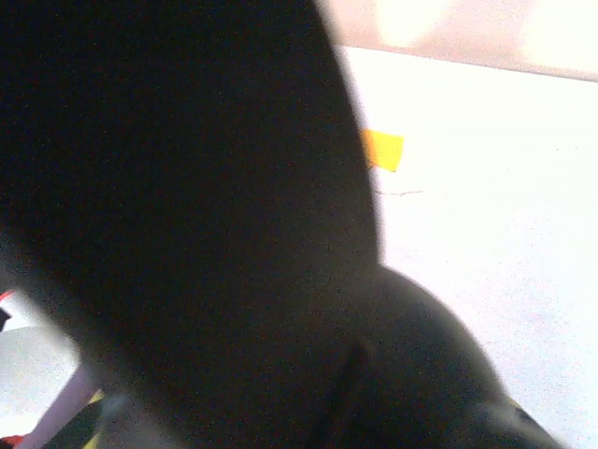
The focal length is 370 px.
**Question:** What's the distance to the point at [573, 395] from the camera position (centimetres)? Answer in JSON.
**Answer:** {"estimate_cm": 25.0}

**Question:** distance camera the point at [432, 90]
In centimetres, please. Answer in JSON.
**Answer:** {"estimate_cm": 43.8}

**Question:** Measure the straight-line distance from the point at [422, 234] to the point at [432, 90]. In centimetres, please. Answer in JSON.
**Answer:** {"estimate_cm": 20.6}

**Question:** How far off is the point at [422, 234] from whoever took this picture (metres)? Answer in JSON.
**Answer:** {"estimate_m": 0.331}

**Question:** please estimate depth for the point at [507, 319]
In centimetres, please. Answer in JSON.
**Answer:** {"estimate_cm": 28.2}

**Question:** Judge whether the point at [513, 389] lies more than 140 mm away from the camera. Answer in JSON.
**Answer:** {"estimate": true}

